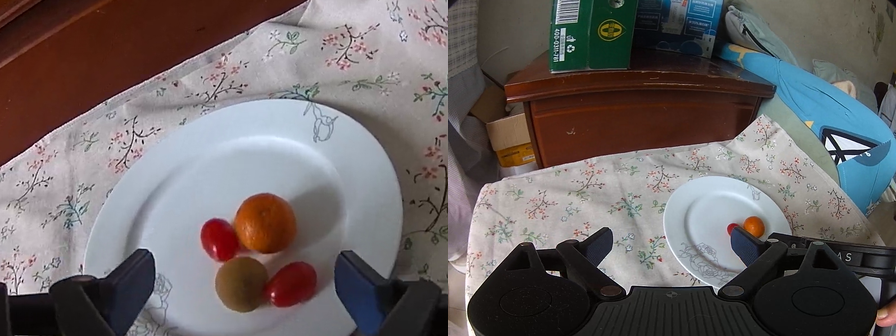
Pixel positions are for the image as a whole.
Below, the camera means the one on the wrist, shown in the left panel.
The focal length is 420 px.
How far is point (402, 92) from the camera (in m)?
0.27
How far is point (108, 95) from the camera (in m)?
0.40
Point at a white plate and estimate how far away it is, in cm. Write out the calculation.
Pixel: (367, 165)
Opposite edges: (169, 331), (356, 121)
Apparent size = sqrt((356 - 169)**2 + (331 - 121)**2) = 281 px
True size ~ 17.0 cm
Distance = focal length * true size / apparent size = 420 * 17.0 / 281 = 25.4 cm
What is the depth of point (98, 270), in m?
0.26
